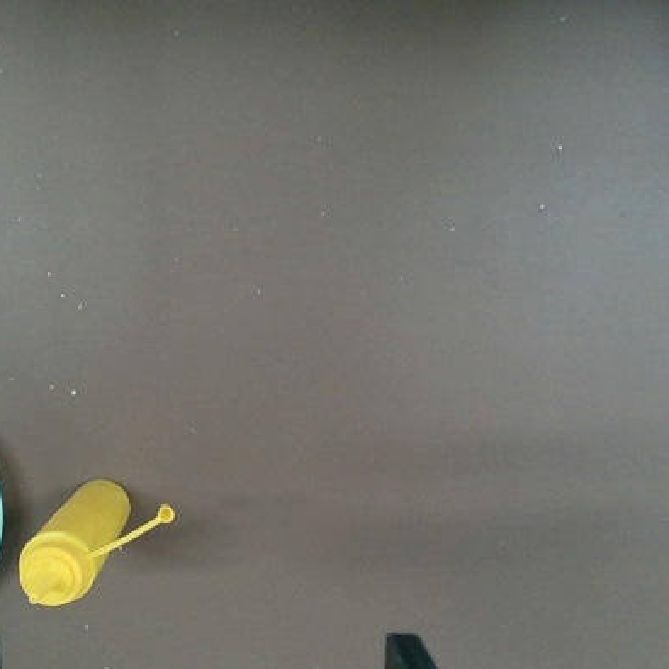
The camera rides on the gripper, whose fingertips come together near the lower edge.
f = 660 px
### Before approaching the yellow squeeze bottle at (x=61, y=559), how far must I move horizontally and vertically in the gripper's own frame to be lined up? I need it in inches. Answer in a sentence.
Aligning the claw with the yellow squeeze bottle at (x=61, y=559) in gripper coordinates takes 3.8 inches to the left and 2.3 inches down.

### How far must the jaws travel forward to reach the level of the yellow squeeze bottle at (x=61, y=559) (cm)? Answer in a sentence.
For the fingertips to be even with the yellow squeeze bottle at (x=61, y=559), the arm must advance 23.2 centimetres.

